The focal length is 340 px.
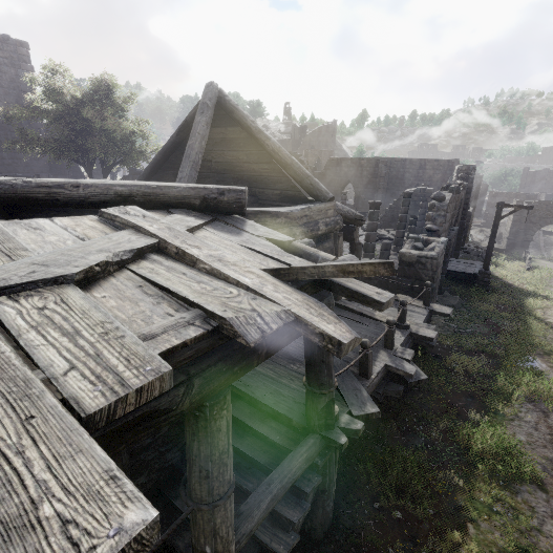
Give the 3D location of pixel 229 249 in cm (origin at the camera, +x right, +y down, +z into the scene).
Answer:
(-55, -32, 391)

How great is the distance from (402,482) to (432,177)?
37.7m

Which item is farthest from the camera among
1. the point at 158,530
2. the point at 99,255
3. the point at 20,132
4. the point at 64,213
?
the point at 20,132

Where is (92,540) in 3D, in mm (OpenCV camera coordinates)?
(-607, 874, 1118)

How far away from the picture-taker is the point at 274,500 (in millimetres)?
4080

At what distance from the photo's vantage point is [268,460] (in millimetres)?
5171

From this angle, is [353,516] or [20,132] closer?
[353,516]

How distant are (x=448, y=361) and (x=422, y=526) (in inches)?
236

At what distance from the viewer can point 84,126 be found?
58.2 feet

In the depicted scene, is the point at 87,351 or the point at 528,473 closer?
the point at 87,351

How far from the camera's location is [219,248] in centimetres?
387

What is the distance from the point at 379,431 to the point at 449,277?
1503 cm

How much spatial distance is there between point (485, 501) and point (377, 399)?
8.52 feet

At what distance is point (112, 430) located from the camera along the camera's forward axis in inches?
82.7

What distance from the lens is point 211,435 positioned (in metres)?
2.95

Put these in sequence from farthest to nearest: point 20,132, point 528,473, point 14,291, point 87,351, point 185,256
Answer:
point 20,132 → point 528,473 → point 185,256 → point 14,291 → point 87,351

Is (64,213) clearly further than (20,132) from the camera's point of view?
No

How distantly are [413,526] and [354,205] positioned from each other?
1581 inches

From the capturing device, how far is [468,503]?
6.17 metres

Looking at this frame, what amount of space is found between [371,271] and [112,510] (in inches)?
98.0

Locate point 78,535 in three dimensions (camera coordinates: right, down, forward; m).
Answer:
(-0.66, 0.86, 1.12)

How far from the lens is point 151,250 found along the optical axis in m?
3.31

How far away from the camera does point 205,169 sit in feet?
37.6
